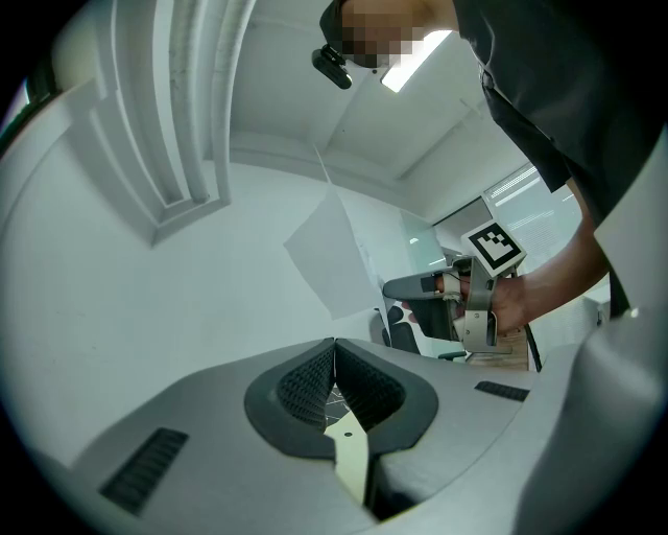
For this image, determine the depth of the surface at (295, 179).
1.30 metres
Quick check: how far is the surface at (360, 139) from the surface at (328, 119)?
0.54 metres
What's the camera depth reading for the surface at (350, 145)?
1.86 metres
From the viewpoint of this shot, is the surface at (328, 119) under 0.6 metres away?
nope
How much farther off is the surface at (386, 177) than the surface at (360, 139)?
0.27 metres
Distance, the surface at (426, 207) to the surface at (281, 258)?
2.36 metres
